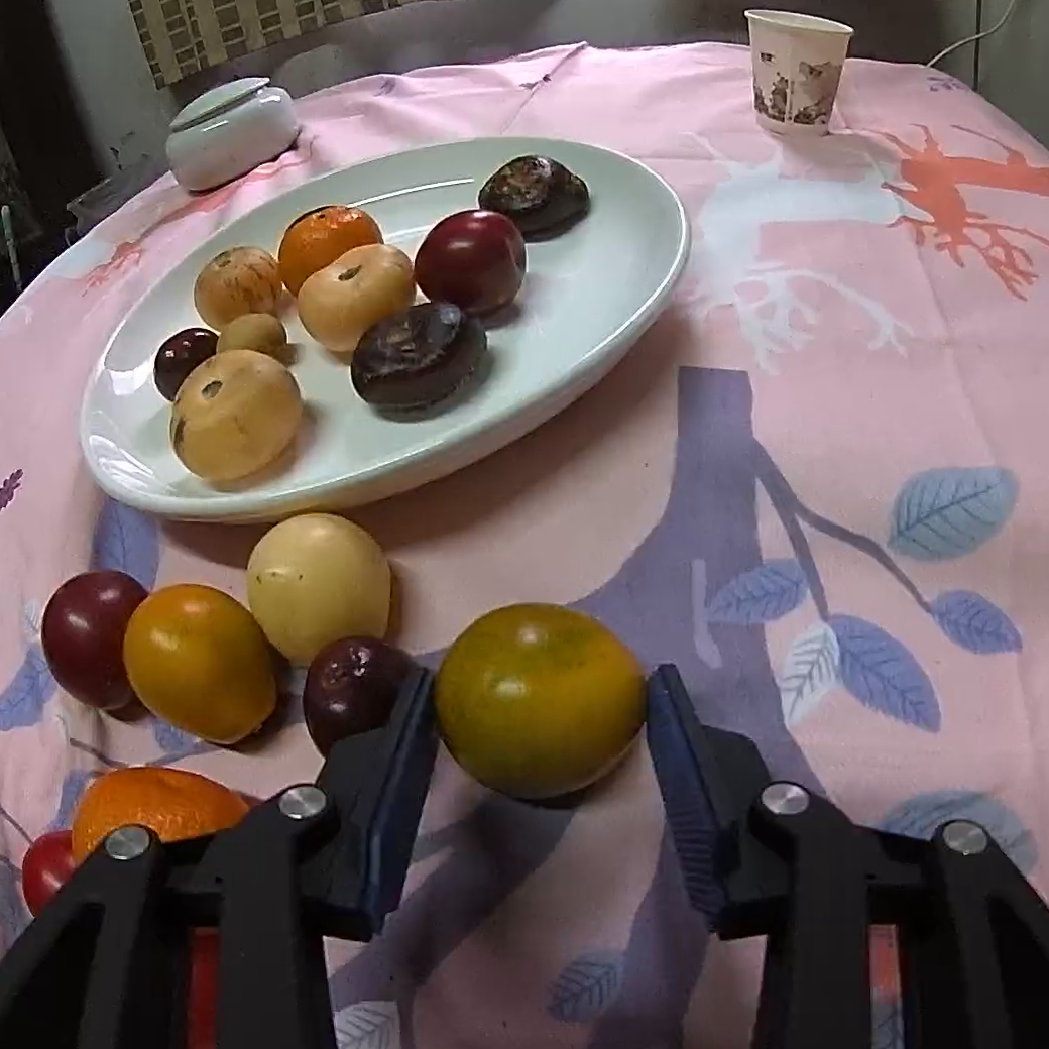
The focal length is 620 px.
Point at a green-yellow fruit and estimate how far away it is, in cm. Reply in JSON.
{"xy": [541, 713], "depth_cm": 10.5}
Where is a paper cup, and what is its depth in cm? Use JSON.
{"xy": [798, 71], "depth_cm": 28.8}
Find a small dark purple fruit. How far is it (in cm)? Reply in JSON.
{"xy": [354, 693], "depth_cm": 12.2}
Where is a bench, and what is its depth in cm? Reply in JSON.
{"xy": [1010, 434], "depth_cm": 15.2}
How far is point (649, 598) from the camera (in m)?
0.149
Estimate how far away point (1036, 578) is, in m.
0.127
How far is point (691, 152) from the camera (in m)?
0.315
